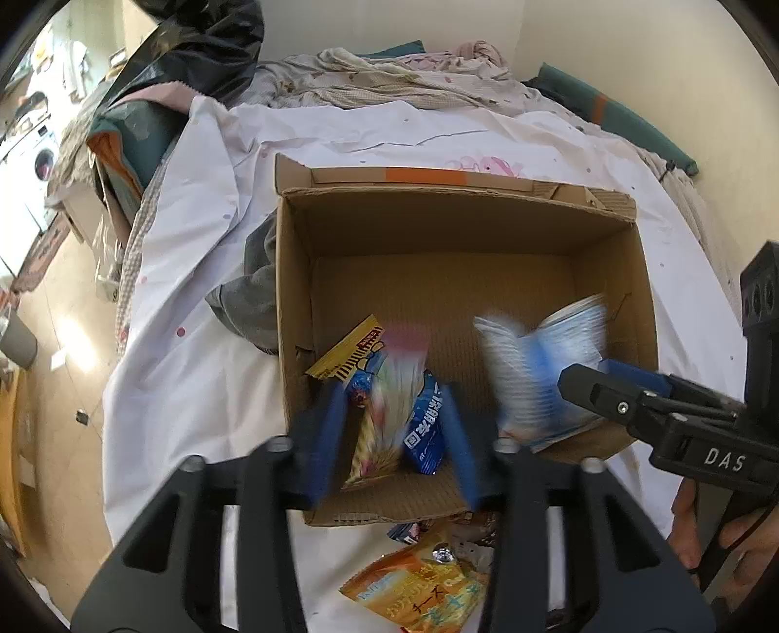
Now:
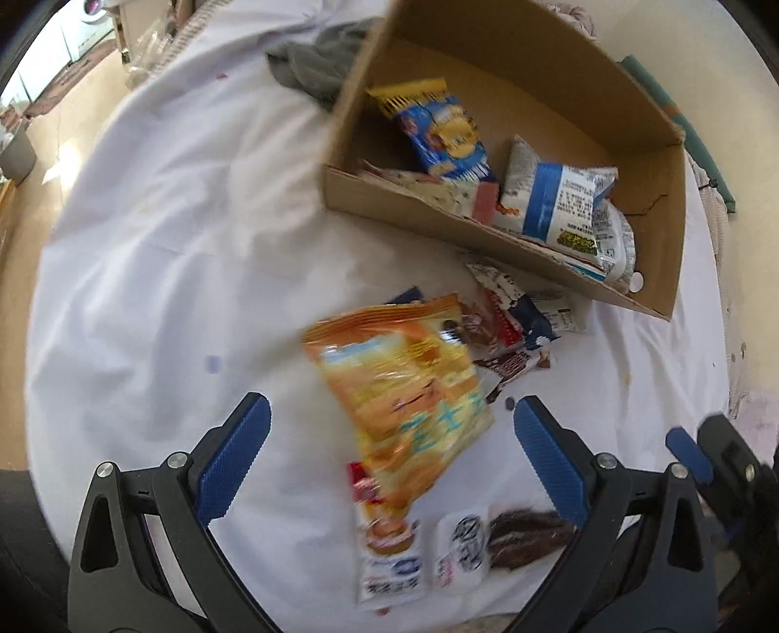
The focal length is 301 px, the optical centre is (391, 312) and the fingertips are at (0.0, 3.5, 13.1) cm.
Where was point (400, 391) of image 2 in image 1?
[415, 598]
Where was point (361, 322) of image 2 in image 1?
[376, 568]
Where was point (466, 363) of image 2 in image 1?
[456, 573]
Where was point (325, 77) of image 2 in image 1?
[264, 333]
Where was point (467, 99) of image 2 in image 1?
[405, 307]
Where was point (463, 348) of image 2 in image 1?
[451, 565]
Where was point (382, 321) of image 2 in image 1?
[389, 563]
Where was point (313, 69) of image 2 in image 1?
[251, 326]
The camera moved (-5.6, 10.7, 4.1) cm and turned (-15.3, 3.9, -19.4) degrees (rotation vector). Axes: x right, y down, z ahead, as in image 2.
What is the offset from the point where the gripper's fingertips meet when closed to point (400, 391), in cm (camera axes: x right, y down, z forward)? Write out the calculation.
Match in image 1: (415, 598)
Lens distortion: too large to triangulate
Depth by eye ≈ 13.2 cm
Right of the camera = (x − centre x) × depth / focal length = (400 − 391) × 13.2 / 301 = 0.4 cm
Down from the camera = (y − centre y) × depth / focal length = (391 − 312) × 13.2 / 301 = 3.5 cm
Offset = (right, down, depth) − fingertips = (0.4, 3.5, 13.2) − (0.0, 3.5, 13.1) = (0.4, 0.0, 0.1) cm
Between the fingers? yes
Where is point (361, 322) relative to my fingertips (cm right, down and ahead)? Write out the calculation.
Match in image 1: (376, 568)
Lens distortion: too large to triangulate
Depth by eye ≈ 13.7 cm
Right of the camera = (x − centre x) × depth / focal length = (361 − 391) × 13.7 / 301 = -1.4 cm
Down from the camera = (y − centre y) × depth / focal length = (322 − 312) × 13.7 / 301 = 0.5 cm
Offset = (right, down, depth) − fingertips = (-1.4, 0.5, 13.7) − (0.0, 3.5, 13.1) = (-1.4, -3.0, 0.6) cm
Between the fingers? no
